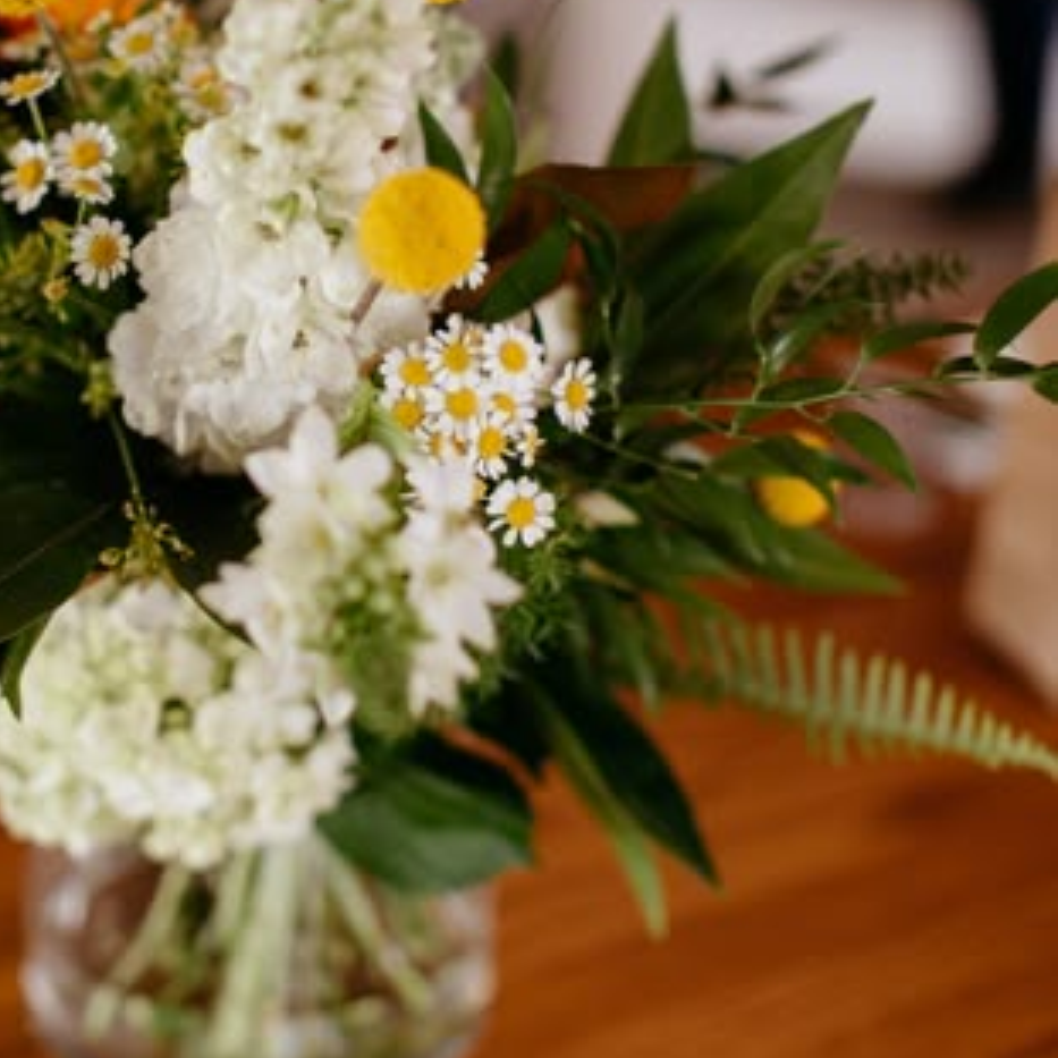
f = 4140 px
The range from the camera to the clear glass vase is 105.6 centimetres.
The distance between the lens and the surface at (103,471) is 96.0 centimetres.
Measured from the camera, the surface at (243,756) is 98.5 centimetres away.
From the viewpoint of this photo, the surface at (100,913) is 108.3 centimetres away.
The range from the camera to the surface at (120,729) is 99.0 centimetres.
Going straight from the surface at (120,729) to the clear glass vase at (253,978) covers 10.2 centimetres.
A string stretched from the surface at (103,471) to the surface at (243,756) would measure 8.0 centimetres.
